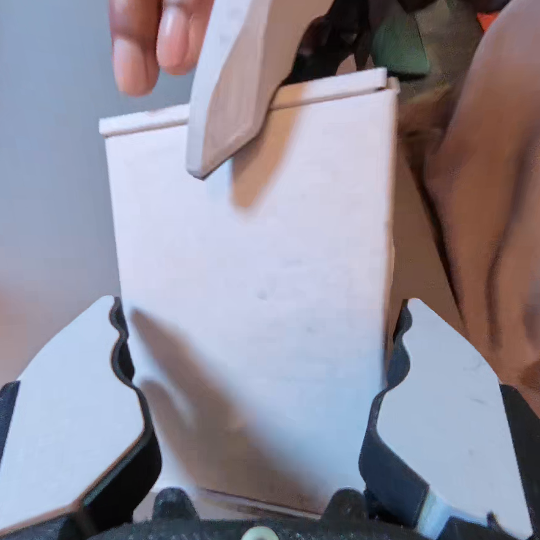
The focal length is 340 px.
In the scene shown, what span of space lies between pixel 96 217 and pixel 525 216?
293 mm

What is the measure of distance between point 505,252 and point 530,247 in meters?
0.01

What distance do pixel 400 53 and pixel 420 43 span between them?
0.139 feet

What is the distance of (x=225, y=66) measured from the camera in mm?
102

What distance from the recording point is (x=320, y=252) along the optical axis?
0.11m

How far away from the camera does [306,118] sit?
114mm

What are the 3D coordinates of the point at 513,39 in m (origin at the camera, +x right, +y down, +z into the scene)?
(0.174, -0.161, 0.276)

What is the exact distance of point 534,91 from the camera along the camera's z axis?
0.26m

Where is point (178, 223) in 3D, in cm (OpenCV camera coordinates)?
(-3.4, -1.6, 12.7)

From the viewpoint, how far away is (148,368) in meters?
0.14

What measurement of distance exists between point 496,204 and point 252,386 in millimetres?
249

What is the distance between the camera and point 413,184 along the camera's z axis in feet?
0.99

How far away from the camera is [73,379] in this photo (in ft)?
0.26

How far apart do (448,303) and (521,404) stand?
222mm

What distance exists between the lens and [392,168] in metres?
0.11

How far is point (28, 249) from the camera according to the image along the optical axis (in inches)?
7.54

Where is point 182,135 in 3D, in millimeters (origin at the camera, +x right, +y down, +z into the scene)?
(-31, -45, 124)
